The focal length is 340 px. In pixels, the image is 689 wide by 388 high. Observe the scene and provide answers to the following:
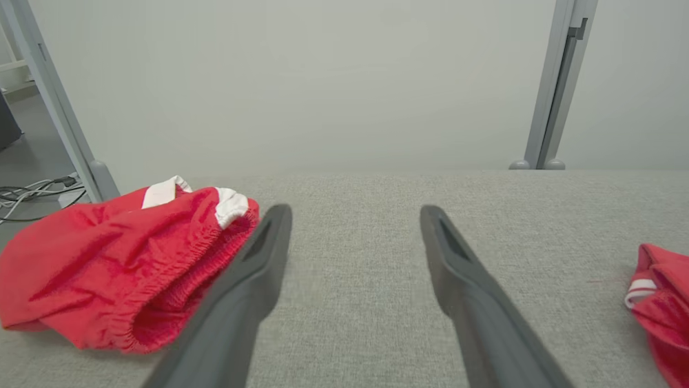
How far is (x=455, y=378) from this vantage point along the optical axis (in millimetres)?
178

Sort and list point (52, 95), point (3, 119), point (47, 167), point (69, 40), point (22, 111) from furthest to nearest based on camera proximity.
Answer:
point (22, 111) > point (3, 119) > point (47, 167) > point (52, 95) > point (69, 40)

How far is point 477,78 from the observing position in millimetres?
596

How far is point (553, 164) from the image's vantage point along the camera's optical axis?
656 mm

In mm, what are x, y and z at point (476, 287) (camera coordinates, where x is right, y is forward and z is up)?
(29, 72, -21)

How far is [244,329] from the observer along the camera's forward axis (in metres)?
0.072

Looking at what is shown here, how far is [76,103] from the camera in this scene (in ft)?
2.491

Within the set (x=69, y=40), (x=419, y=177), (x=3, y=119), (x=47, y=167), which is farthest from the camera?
(x=3, y=119)

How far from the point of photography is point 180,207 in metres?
0.267

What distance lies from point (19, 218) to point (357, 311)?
4.456 ft

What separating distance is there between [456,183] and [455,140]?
1.079 ft

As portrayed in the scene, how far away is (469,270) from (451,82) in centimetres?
60.0

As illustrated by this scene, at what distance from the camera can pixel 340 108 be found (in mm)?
666

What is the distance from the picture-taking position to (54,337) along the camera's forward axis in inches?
9.31

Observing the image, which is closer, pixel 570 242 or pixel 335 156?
pixel 570 242

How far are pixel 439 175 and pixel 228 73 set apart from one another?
0.488 m

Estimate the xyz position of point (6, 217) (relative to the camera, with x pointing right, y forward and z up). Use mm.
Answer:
(-1096, 1105, -76)

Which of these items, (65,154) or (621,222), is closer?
(621,222)

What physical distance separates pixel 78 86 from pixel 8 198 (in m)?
0.793

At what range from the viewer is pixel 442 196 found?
1.113 ft

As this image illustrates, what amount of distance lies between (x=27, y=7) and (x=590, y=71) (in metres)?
1.075

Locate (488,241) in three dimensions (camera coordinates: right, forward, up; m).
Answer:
(0.118, 0.270, -0.040)

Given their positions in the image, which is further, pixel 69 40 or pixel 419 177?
pixel 69 40
